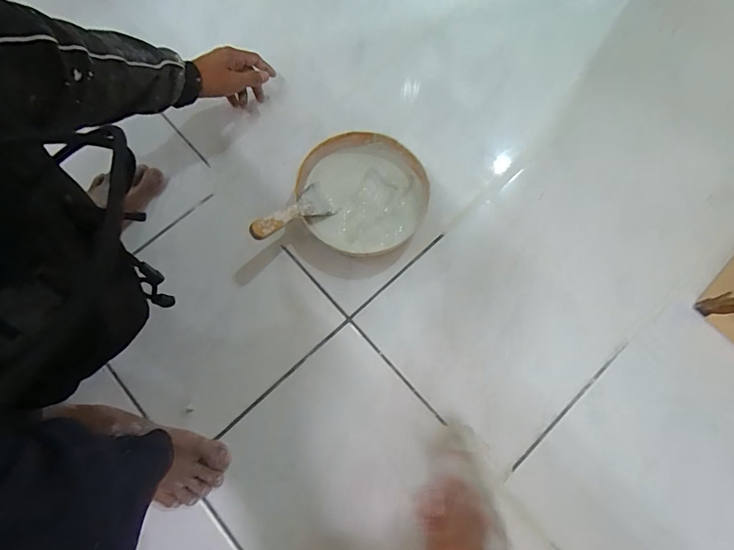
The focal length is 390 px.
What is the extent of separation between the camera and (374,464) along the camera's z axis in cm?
53.4

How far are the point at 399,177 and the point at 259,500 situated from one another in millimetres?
514

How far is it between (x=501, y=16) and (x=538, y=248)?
0.504 metres

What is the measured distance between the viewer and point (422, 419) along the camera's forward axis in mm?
545

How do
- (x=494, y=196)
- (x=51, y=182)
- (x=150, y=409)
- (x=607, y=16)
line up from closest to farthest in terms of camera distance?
(x=51, y=182), (x=150, y=409), (x=494, y=196), (x=607, y=16)

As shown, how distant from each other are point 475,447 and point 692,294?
40.4 cm

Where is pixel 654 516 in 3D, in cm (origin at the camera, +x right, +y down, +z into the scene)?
(37.8, 31.7, 51.5)

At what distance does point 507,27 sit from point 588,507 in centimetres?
84.1

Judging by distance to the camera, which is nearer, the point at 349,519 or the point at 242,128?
the point at 349,519

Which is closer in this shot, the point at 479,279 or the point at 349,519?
the point at 349,519

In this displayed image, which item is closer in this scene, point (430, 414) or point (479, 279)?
point (430, 414)

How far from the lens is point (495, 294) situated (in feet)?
1.968

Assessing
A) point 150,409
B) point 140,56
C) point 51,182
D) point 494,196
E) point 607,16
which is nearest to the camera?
point 51,182

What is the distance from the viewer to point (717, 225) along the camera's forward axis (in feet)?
2.061

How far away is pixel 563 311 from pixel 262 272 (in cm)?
46.0

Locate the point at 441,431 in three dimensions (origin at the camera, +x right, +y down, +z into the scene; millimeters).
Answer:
(101, 213, 535)

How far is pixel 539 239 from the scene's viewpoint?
62.5cm

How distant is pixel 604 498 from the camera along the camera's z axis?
0.522m

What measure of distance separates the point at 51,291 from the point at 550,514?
594 millimetres

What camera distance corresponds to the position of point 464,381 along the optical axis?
0.565 m

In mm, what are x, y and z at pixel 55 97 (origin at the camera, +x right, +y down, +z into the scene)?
(-317, -181, 398)

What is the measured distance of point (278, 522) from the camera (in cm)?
51.3

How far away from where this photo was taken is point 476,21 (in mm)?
791
